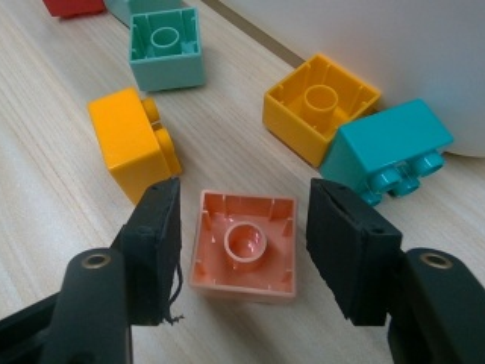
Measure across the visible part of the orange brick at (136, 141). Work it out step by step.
Actual size ≈ 2.3 cm
Endpoints: (104, 156), (164, 129)
Size in pixels = sqrt((164 - 104)^2 + (156 - 129)^2) = 66 px
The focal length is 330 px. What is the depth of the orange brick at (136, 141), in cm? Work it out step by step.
Distance = focal length * actual size / size in pixels = 330 * 2.3 / 66 = 11.5 cm
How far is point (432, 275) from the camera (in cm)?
6.1
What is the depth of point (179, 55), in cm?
14.0
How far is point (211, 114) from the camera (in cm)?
15.2
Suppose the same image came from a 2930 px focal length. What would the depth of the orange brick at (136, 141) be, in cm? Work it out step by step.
Distance = focal length * actual size / size in pixels = 2930 * 2.3 / 66 = 102.1 cm
